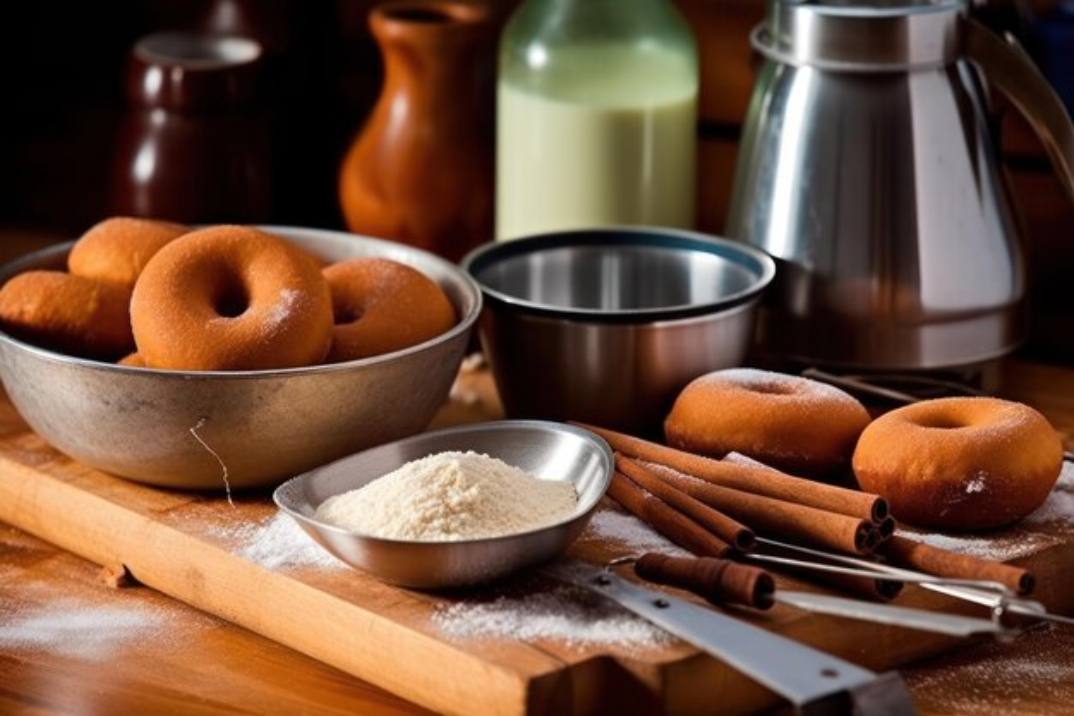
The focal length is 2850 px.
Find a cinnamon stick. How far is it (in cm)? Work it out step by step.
Position in the image: (750, 478)
Edge pixels: (575, 423), (887, 512)
Apparent size = sqrt((887 - 575)^2 + (512 - 423)^2) = 324 px
True size ≈ 12.8 cm
Distance from the camera = focal length * true size / apparent size = 2850 * 12.8 / 324 = 112.6 cm
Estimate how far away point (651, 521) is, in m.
1.122
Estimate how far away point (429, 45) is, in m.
1.409
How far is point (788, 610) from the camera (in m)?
1.049
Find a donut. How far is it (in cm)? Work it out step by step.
Position in the image: (959, 462)
Edge pixels: (853, 462), (1061, 461)
Apparent size = sqrt((1061 - 853)^2 + (462 - 461)^2) = 208 px
True size ≈ 8.2 cm
Distance from the camera = focal length * true size / apparent size = 2850 * 8.2 / 208 = 112.4 cm
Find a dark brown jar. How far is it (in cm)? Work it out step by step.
Position in the image: (194, 133)
Edge pixels: (193, 35), (194, 222)
Apparent size = sqrt((194 - 193)^2 + (222 - 35)^2) = 187 px
True size ≈ 9.5 cm
Distance from the camera = focal length * true size / apparent size = 2850 * 9.5 / 187 = 144.8 cm
